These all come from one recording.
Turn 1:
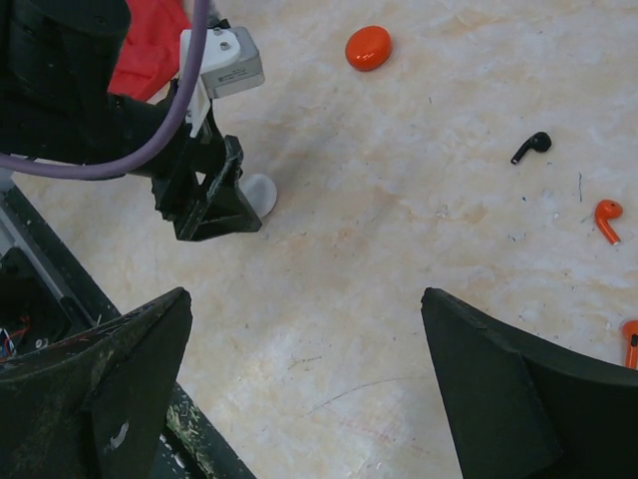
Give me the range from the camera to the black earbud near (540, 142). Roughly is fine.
0.31 meters

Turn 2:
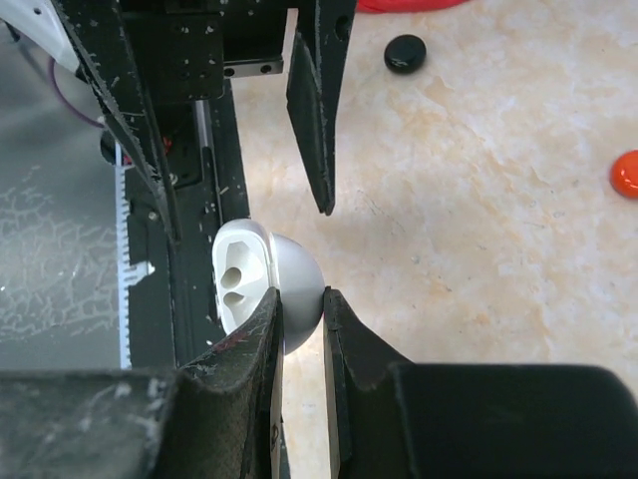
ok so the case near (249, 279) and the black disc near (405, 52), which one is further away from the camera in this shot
the black disc

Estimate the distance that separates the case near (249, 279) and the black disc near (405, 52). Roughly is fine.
0.40 meters

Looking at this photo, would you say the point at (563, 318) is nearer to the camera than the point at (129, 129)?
no

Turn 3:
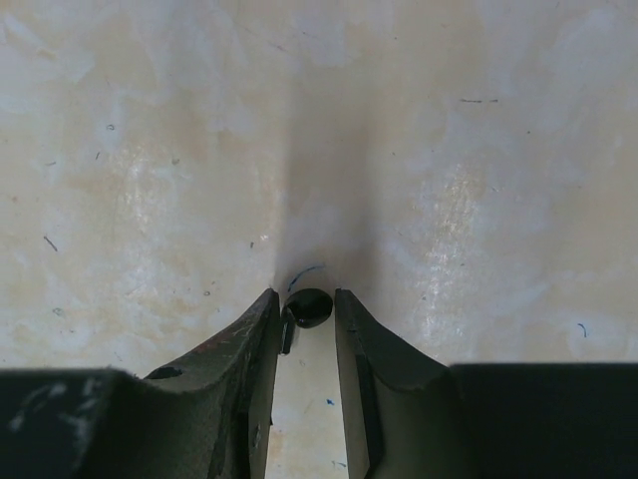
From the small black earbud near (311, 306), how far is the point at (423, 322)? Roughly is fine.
0.04 meters

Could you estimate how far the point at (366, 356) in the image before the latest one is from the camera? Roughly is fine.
0.08 meters

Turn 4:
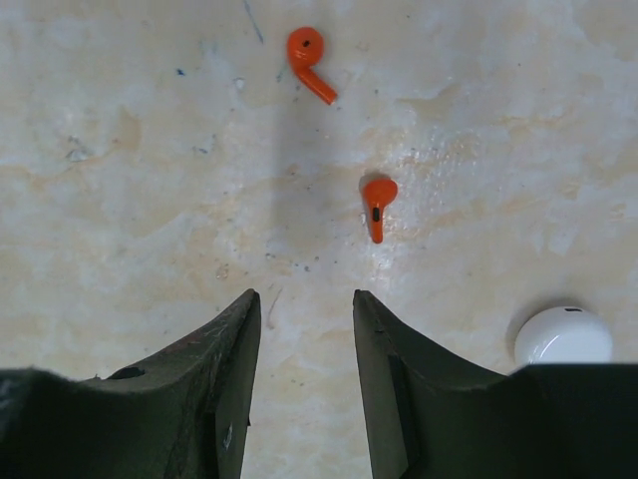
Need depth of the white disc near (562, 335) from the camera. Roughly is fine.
0.20 meters

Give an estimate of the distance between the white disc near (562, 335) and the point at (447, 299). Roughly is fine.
0.06 meters

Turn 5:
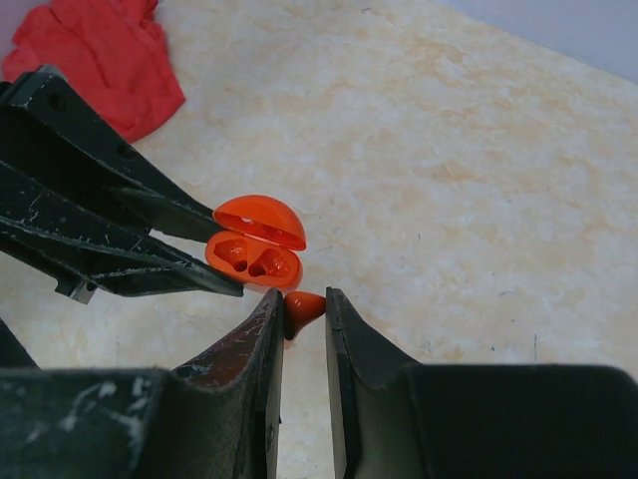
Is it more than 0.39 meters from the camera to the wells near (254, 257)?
no

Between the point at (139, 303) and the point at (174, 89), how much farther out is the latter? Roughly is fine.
0.13 meters

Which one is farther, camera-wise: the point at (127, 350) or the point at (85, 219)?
the point at (127, 350)

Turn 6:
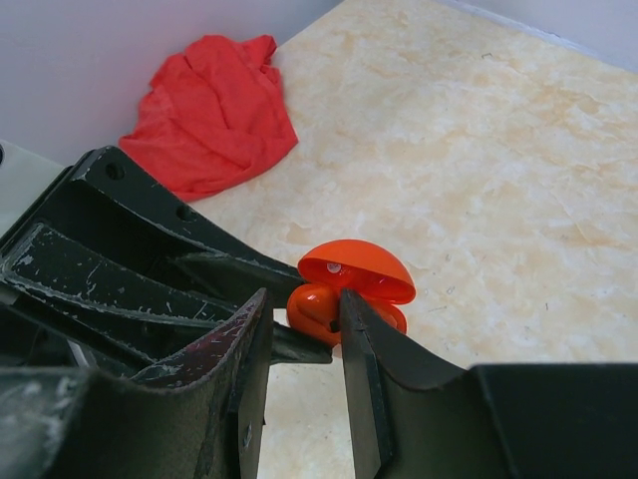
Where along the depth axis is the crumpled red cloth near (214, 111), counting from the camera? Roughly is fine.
0.56 meters

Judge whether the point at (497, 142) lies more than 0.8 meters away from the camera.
no

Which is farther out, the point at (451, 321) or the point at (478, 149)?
the point at (478, 149)

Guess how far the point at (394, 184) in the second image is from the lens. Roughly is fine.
0.43 meters

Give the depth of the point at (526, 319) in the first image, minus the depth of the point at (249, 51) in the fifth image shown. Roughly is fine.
-0.30 meters

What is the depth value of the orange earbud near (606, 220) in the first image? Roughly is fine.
0.27 meters

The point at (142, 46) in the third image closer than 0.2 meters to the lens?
yes

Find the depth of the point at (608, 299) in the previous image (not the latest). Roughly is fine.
0.38 meters

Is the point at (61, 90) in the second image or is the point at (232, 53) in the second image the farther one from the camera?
the point at (61, 90) in the second image

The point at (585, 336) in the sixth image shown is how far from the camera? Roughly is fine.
0.36 meters

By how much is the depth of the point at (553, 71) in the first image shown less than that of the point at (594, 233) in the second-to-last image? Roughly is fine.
0.07 meters

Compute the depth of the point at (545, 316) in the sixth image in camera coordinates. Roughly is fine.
0.38 meters

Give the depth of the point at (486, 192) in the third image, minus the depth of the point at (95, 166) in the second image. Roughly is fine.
-0.38 meters

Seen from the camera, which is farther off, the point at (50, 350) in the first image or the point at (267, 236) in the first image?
the point at (267, 236) in the first image

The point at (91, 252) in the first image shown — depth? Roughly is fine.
0.49 meters

